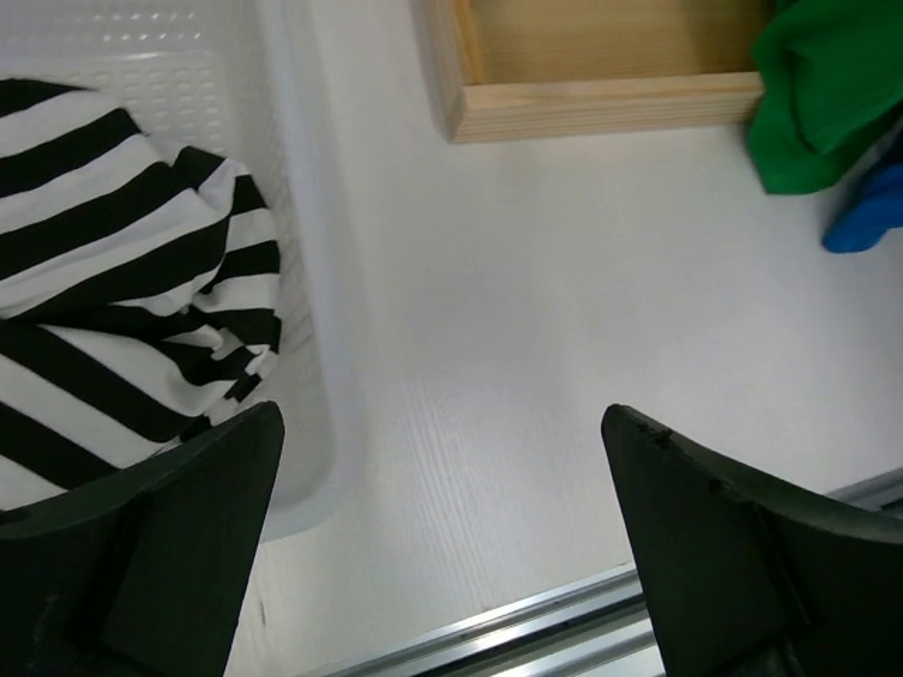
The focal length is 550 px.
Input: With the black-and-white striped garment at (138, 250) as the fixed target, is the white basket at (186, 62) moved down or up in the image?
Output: down
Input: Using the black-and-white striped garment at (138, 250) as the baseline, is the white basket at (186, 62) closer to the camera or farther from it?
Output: farther
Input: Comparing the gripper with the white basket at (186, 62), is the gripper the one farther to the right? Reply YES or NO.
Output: YES
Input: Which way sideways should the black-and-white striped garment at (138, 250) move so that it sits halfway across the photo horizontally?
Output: right
